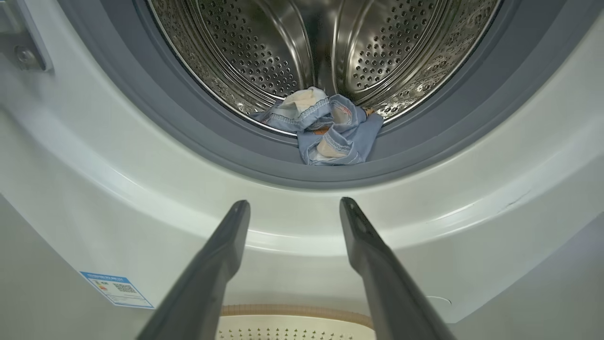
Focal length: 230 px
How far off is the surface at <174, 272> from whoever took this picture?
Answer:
0.269 m.
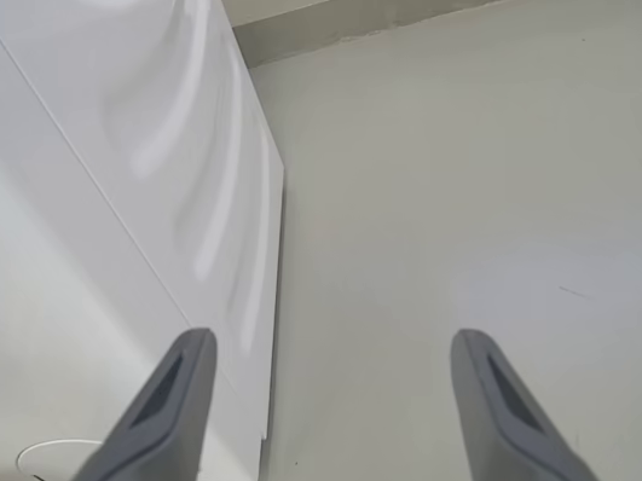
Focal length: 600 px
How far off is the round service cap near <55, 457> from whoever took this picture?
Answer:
0.399 m.
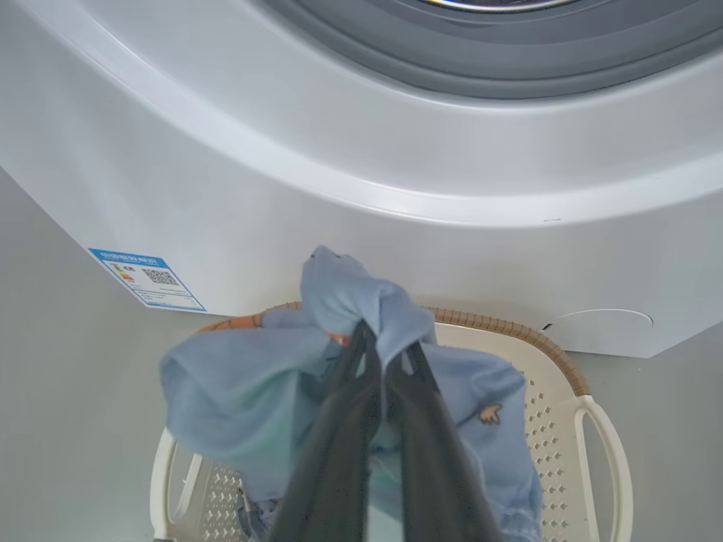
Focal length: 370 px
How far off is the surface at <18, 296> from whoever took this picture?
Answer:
0.438 m.
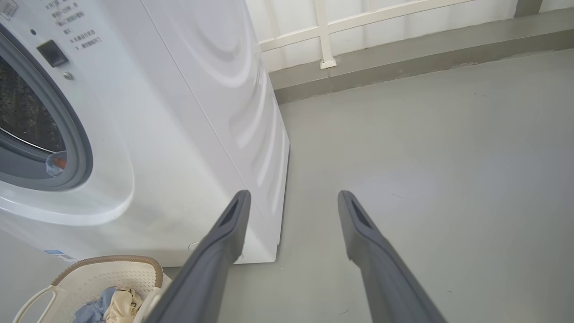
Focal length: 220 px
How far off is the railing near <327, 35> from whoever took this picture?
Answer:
0.867 m.
